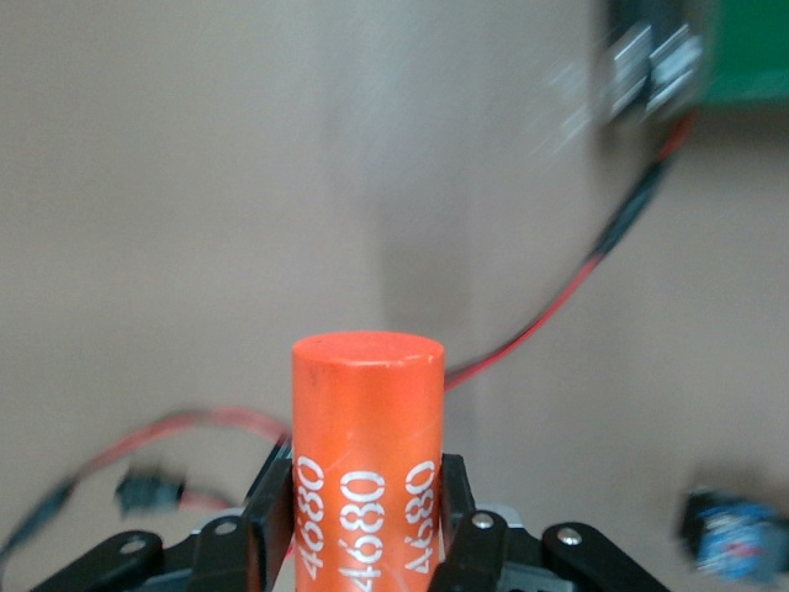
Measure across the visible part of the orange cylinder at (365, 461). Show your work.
Actual size ≈ 4.3 cm
Opposite edges: (294, 461), (439, 461)
Apparent size = 439 - 294 = 145 px
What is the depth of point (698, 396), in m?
0.26
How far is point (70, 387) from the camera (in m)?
0.29
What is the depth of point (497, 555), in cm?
10.1
